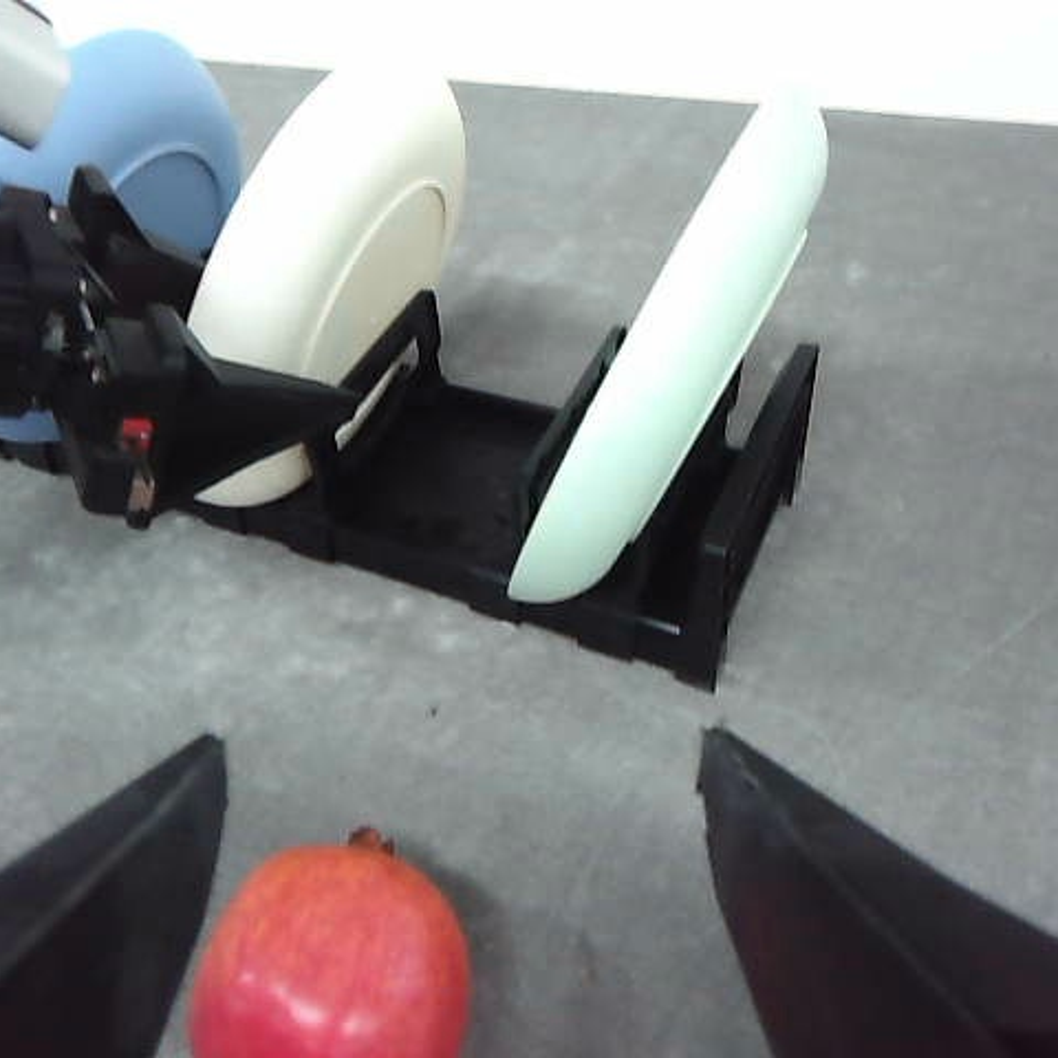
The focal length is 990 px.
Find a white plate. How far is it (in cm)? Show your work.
Position in the image: (342, 245)
Edges: (284, 370), (398, 69)
Apparent size = √((398 - 284)² + (370 - 69)²) = 322 px
Actual size ≈ 11.6 cm
Distance from the camera = focal length × actual size / apparent size = 990 × 11.6 / 322 = 35.7 cm
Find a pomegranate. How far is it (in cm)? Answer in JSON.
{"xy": [333, 959], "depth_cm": 25.5}
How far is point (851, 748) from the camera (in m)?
0.36
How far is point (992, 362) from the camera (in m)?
0.48
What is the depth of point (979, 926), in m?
0.08
